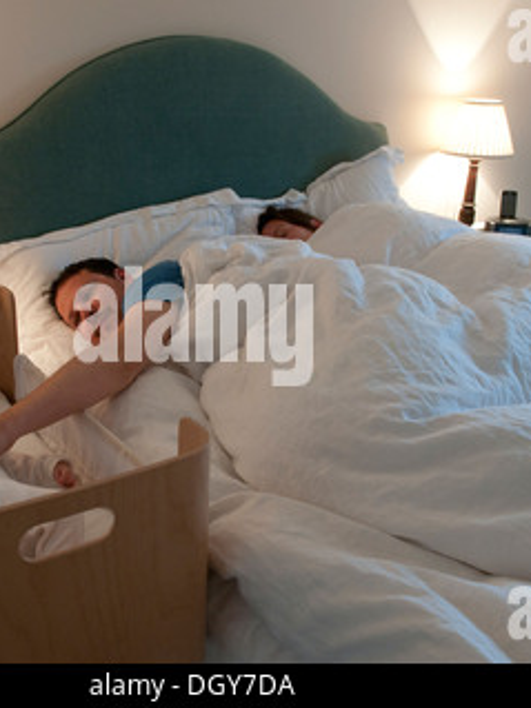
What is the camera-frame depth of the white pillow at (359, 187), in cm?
229.1
